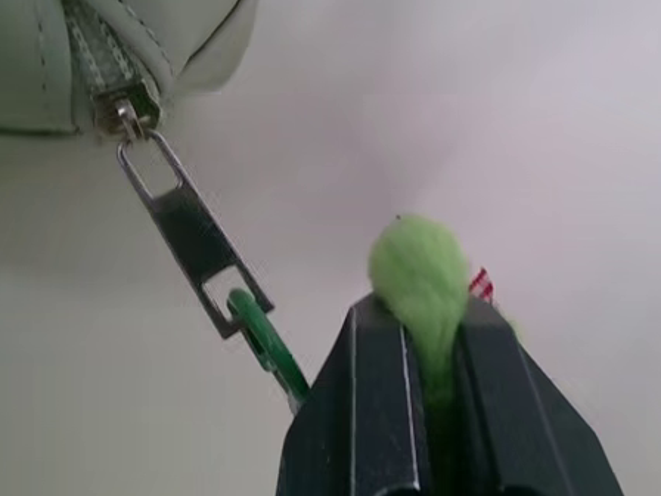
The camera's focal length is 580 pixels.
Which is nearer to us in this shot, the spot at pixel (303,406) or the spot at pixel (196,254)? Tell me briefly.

The spot at pixel (303,406), I think.

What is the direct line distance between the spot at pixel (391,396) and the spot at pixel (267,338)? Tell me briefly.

Straight line: 3cm.

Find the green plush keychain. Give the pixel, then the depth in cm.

(416,273), 8cm

